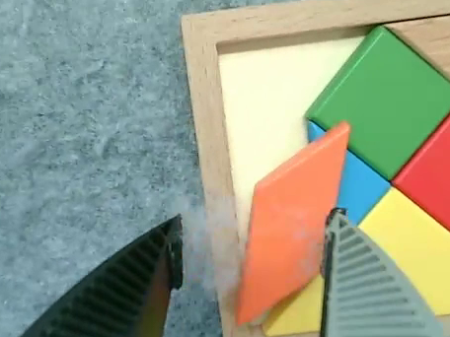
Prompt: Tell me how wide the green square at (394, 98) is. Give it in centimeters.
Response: 3.5cm

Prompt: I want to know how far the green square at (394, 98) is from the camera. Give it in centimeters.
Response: 14.0cm

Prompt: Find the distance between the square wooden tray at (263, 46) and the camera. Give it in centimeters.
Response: 14.3cm

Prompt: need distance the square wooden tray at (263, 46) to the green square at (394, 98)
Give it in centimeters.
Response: 4.4cm

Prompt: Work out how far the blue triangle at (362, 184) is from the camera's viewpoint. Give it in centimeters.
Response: 14.6cm

